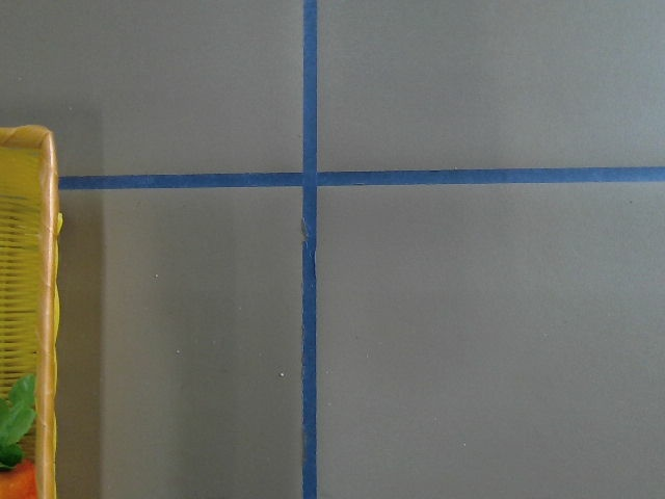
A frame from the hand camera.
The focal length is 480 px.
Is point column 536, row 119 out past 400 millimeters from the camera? no
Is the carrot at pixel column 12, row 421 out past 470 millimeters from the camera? no
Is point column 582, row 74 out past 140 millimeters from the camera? yes
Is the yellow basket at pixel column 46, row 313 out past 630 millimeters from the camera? no
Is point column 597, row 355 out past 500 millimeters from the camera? no
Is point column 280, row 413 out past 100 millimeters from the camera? yes
